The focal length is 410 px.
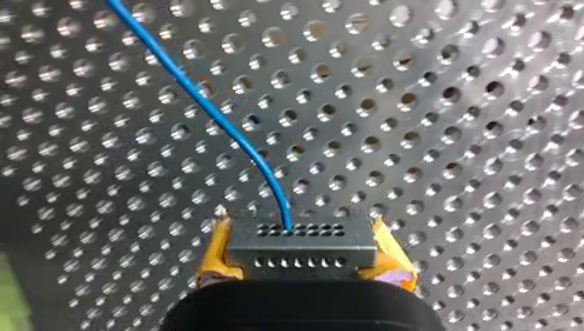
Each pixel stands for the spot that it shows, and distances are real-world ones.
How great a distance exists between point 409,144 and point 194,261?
0.487 feet

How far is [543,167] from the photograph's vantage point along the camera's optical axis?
8.42 inches

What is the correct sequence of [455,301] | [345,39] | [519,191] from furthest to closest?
[455,301] → [519,191] → [345,39]

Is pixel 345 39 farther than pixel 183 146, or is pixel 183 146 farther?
pixel 183 146

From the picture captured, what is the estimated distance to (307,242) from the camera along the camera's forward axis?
12.4cm

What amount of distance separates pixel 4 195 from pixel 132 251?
83mm

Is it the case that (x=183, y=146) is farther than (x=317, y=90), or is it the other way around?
(x=183, y=146)

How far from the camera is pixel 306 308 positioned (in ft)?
0.274

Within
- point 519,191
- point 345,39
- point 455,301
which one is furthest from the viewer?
point 455,301

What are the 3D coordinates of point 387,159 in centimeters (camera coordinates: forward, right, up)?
(22.4, 5.1, 1.0)

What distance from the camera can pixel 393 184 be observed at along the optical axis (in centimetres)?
22.6

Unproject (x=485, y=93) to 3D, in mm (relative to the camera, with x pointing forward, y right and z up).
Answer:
(203, 93, 41)

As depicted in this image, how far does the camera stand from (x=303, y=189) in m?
0.235

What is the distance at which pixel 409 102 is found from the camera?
210 mm

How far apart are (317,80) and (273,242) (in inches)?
4.22

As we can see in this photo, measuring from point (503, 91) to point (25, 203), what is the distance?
27.8 centimetres

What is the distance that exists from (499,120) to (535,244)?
0.079m

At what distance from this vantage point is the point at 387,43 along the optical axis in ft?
0.647

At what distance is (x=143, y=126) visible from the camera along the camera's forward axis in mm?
225

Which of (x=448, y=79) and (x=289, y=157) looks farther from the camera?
(x=289, y=157)

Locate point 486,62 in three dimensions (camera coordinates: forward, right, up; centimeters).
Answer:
(19.5, 9.0, 5.3)

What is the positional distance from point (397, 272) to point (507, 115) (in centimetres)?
12.6

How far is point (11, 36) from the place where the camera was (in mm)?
211
